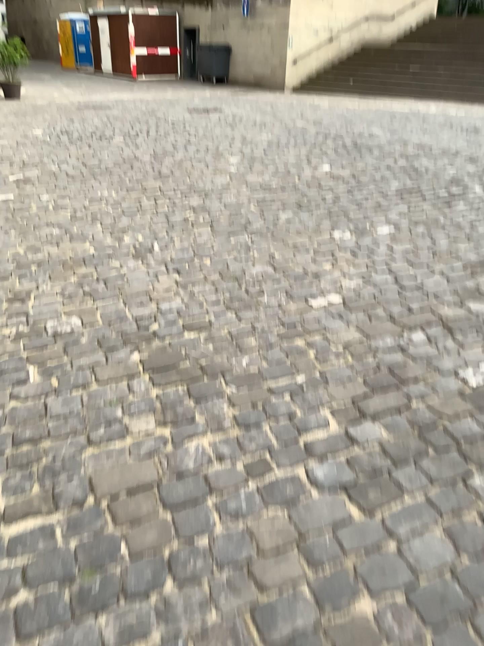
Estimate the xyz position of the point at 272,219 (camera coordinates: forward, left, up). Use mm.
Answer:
(4383, -238, 826)

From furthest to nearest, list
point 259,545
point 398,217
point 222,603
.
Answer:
point 398,217 > point 259,545 > point 222,603

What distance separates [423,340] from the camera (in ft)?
8.67

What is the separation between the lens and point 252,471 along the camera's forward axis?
187cm

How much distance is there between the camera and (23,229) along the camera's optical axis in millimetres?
4055

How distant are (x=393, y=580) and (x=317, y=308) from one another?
5.52 ft

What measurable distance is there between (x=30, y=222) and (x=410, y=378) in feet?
10.5

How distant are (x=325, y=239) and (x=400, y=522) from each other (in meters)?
2.59

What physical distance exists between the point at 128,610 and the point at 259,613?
35cm

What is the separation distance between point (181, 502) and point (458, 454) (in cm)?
100

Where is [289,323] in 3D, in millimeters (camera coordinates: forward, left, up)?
(2824, -246, -10)

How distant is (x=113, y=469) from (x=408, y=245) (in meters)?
2.76

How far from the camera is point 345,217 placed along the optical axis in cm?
445

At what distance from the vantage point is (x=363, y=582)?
1487mm

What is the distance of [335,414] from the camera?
214 centimetres

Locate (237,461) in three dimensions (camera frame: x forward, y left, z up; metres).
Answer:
(1.91, 0.02, -0.50)

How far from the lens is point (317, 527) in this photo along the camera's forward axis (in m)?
1.65

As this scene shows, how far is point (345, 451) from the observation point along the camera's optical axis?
6.41 feet

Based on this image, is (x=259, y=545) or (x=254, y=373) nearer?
(x=259, y=545)

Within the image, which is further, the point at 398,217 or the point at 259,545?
the point at 398,217

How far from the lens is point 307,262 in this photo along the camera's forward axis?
3559mm

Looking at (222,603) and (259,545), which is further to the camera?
(259,545)

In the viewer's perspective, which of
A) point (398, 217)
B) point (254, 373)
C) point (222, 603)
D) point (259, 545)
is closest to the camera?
point (222, 603)
